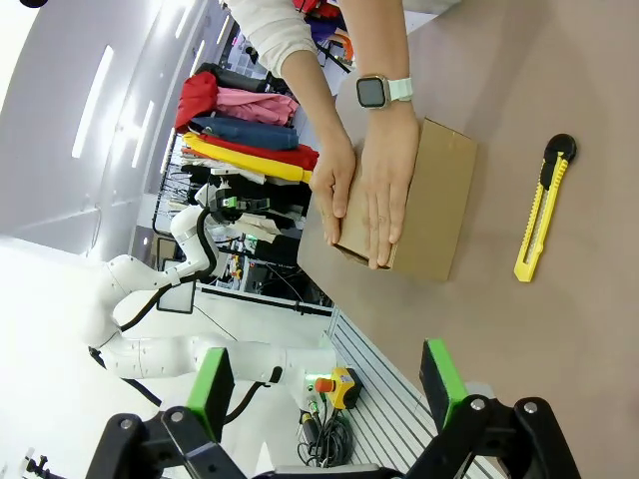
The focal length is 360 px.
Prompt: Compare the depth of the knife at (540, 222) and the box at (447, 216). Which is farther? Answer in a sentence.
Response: Of the knife at (540, 222) and the box at (447, 216), the camera is farther from the box.

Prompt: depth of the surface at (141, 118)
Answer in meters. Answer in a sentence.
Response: Looking through the camera, the surface at (141, 118) is about 4.65 meters away.

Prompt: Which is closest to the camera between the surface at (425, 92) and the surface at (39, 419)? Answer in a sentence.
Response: Comparing how far the surface at (425, 92) and the surface at (39, 419) are from the camera, the nearer is the surface at (425, 92).

